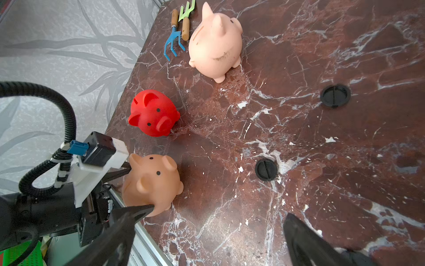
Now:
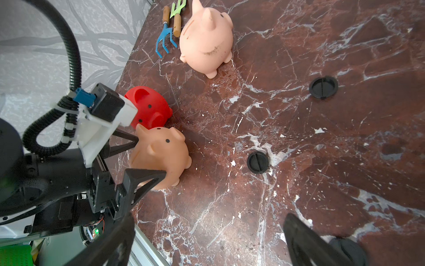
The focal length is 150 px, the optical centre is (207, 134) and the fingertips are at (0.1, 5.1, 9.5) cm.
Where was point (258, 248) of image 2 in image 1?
[265, 256]
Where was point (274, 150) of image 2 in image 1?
[283, 158]
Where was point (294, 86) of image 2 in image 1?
[304, 93]
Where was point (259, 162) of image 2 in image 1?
[267, 169]
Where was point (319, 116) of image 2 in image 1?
[330, 125]
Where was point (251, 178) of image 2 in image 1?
[259, 185]
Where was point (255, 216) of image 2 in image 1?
[262, 224]
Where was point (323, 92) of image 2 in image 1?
[334, 100]
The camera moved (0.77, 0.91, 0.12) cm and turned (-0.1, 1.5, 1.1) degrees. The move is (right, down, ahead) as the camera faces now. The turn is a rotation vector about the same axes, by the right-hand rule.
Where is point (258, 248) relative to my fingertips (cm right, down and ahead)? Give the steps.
In image 1: (265, 256)
Lens distortion: small
Corrected for the turn = (265, 256) rotated by (0.1, -1.5, -1.1) degrees = (263, 253)
Shift in x = 263 - 258 = 5 px, too small to triangulate
Estimated depth ≈ 22.6 cm
Right of the camera ≈ 7.7 cm
Down from the camera ≈ 16.2 cm
Offset = (right, down, depth) - fingertips = (7.7, 16.2, 22.6) - (0.1, 5.1, 9.5) = (7.6, 11.1, 13.1) cm
Between the fingers? no
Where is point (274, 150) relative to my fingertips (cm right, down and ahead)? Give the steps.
In image 1: (283, 158)
Lens distortion: small
Corrected for the turn = (283, 158) rotated by (0.1, -1.5, -1.1) degrees = (279, 156)
Shift in y = 156 - 150 = 6 px, too small to triangulate
Estimated depth ≈ 25.0 cm
Right of the camera = (x - centre x) × depth / focal length = (274 - 207) × 25.0 / 150 = 11.2 cm
Down from the camera = (y - centre y) × depth / focal length = (150 - 134) × 25.0 / 150 = 2.7 cm
Offset = (right, down, depth) - fingertips = (11.2, 2.7, 25.0) - (0.1, 5.1, 9.5) = (11.1, -2.4, 15.5) cm
Between the fingers? no
